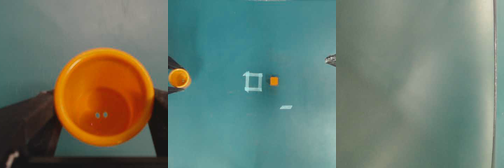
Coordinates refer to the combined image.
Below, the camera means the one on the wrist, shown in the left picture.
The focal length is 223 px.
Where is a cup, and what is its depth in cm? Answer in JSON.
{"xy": [104, 96], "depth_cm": 15.7}
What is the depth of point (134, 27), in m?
0.277
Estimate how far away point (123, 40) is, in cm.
27.2
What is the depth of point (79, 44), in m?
0.272
